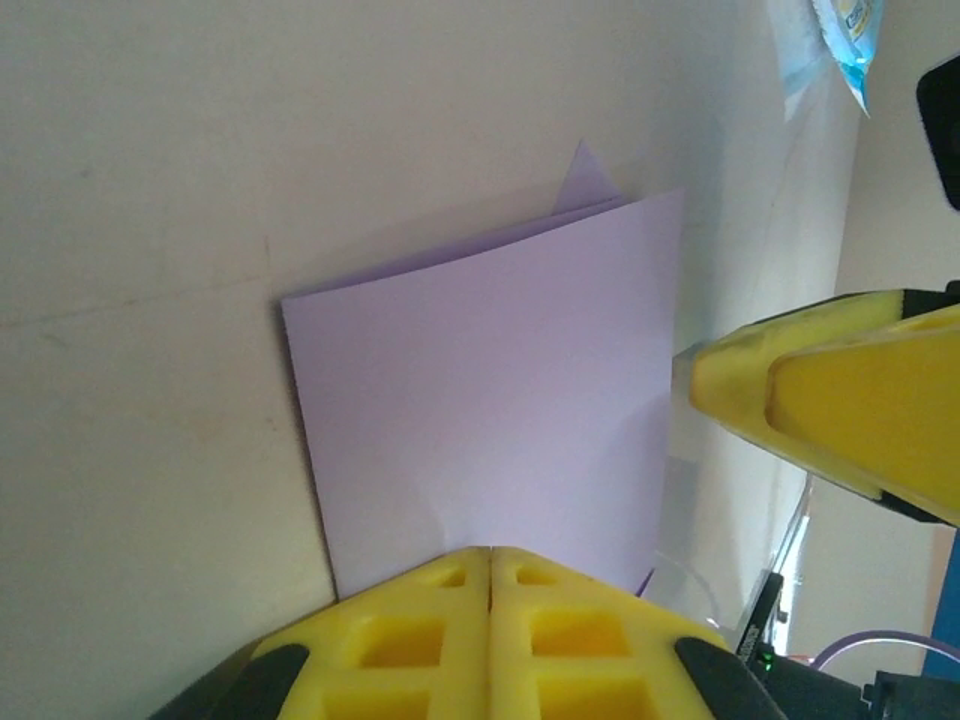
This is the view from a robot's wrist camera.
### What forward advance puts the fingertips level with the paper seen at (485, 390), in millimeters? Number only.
16

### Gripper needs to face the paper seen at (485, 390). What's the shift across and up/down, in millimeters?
left: 1, up: 25

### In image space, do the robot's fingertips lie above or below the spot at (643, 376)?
below

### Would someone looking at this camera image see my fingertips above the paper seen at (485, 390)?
no

